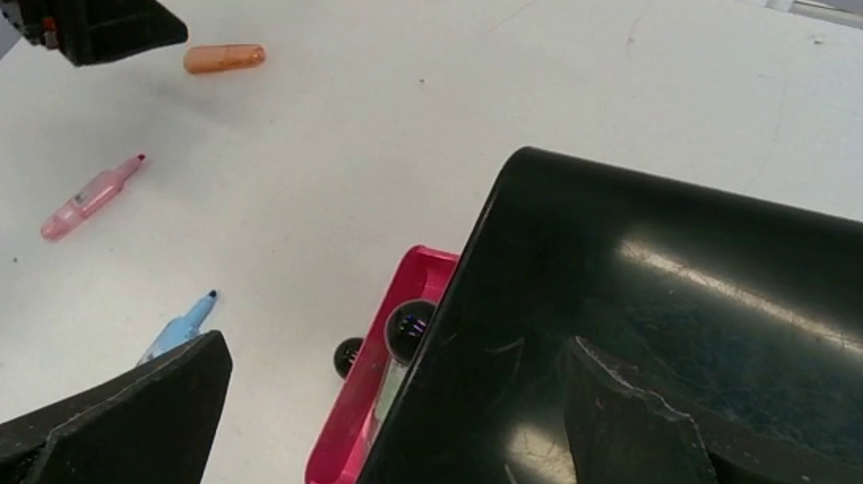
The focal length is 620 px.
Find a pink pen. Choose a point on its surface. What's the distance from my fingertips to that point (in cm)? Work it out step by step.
Where the fingertips would meet: at (392, 349), depth: about 14.9 cm
Pink pen: at (104, 188), depth: about 56.5 cm
Ahead = object depth - fingertip depth = 56.5 - 14.9 = 41.6 cm
Right of the fingertips: about -28.3 cm
Down from the fingertips: about -10.1 cm
Straight-line distance = sqrt(ahead^2 + right^2 + down^2) = sqrt(41.6^2 + (-28.3)^2 + (-10.1)^2) = 51.3 cm
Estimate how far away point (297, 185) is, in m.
0.521
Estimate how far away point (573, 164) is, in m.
0.255
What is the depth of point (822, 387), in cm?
19.3
